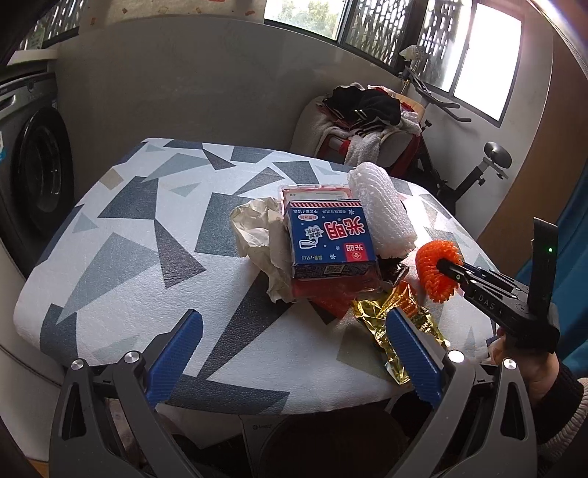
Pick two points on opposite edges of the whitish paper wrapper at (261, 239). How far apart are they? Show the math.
Actual size ≈ 11.8 cm
Edge pixels: (252, 200), (276, 300)
Apparent size = √((276 - 252)² + (300 - 200)²) = 103 px
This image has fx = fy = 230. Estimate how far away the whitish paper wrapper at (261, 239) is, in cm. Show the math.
Depth = focal length × actual size / apparent size = 230 × 11.8 / 103 = 26.3 cm
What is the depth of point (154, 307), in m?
0.202
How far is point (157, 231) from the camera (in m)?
0.279
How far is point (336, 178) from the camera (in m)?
0.532
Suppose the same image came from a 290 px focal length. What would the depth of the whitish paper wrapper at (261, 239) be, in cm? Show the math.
Depth = focal length × actual size / apparent size = 290 × 11.8 / 103 = 33.2 cm
